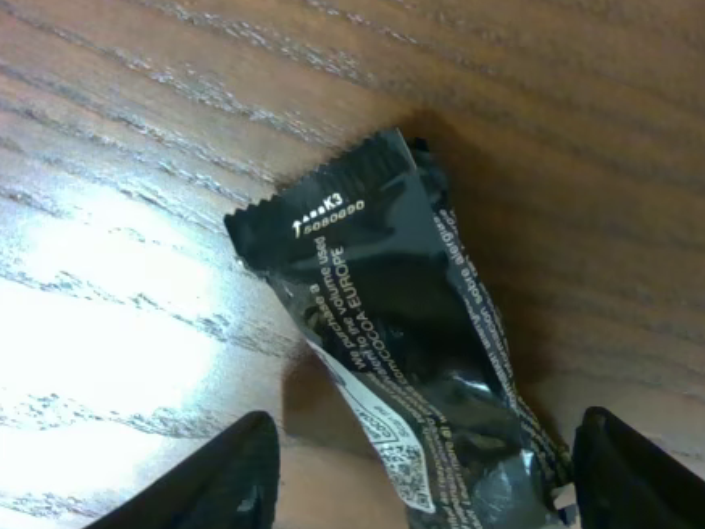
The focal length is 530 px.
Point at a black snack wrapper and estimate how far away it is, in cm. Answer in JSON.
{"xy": [349, 242], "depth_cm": 7.6}
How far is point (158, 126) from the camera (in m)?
0.087
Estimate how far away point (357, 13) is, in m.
0.083
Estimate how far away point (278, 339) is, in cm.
9.9
